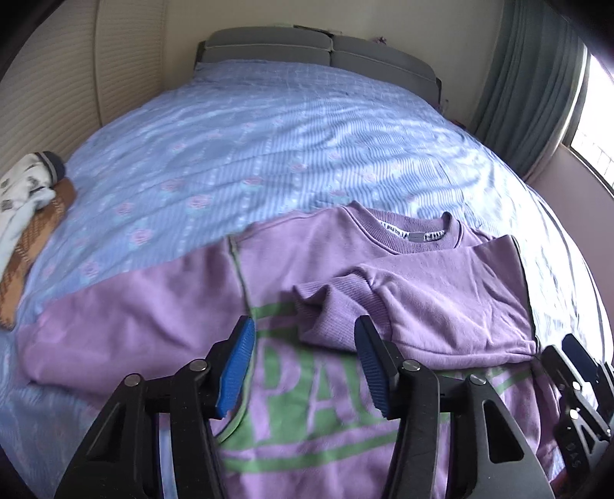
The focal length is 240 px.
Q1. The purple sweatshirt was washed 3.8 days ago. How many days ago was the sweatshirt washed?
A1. The sweatshirt was washed 3.8 days ago.

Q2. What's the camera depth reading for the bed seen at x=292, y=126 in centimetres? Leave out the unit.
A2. 40.0

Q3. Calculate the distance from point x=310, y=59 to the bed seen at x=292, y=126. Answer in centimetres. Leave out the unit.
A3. 134.7

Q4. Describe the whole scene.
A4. A purple sweatshirt with green lettering and trim lies on a bed covered with a blue patterned sheet, with one sleeve folded across its front and the other stretched out to the side. Black gripper fingers, some with blue pads, reach in from the bottom and right edges. A grey headboard stands at the far end of the bed, and a dark curtain hangs beside a window on the right.

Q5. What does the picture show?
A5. Black robotic grippers are positioned over a purple sweatshirt spread on a bed with a blue patterned sheet.

